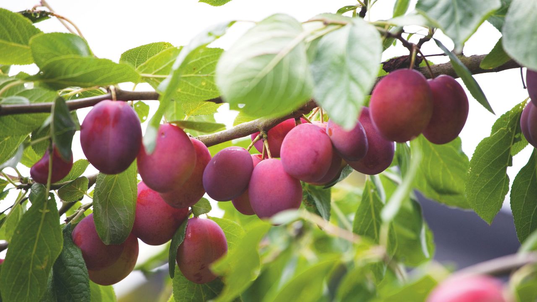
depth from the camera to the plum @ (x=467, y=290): 0.377 m
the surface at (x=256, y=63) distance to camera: 0.503 m
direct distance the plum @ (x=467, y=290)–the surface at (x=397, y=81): 0.222 m
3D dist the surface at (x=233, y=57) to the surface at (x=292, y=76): 0.044 m
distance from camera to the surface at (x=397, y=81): 0.560 m
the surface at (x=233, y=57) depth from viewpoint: 0.499 m
